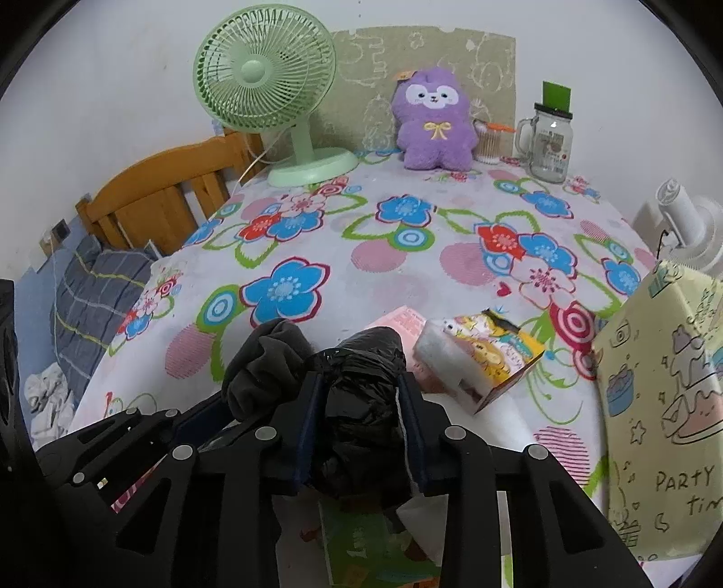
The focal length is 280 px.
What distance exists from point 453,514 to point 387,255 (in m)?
0.232

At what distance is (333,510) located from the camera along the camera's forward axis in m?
0.104

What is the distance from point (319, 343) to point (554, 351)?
0.577 ft

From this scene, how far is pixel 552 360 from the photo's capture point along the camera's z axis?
0.163 m

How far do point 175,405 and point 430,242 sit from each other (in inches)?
10.83

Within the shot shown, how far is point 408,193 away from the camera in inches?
13.80

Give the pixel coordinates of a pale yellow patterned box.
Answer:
(660,407)

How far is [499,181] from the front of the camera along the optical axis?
36.7 centimetres

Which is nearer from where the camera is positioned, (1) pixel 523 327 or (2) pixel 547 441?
(2) pixel 547 441

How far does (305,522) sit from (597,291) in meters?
0.303

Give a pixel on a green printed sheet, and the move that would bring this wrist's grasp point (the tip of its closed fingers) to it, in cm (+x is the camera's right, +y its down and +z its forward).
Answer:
(371, 547), offset (0.4, 6.6, -4.2)

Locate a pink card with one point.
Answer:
[400,322]

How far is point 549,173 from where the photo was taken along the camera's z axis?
1.156 ft

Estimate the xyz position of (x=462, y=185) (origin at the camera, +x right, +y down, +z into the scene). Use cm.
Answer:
(15.1, -18.3, 36.0)

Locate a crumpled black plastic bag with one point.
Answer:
[364,398]

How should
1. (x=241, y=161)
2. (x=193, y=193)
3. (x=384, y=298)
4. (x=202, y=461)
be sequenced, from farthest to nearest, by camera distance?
(x=193, y=193) > (x=241, y=161) > (x=384, y=298) > (x=202, y=461)

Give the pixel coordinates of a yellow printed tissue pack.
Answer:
(488, 358)

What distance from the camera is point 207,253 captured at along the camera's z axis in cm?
31.4

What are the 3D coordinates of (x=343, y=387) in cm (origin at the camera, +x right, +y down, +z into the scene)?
(-0.7, 3.2, 11.2)

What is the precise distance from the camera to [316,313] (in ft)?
0.728

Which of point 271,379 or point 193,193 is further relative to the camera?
point 193,193

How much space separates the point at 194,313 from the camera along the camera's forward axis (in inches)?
9.56
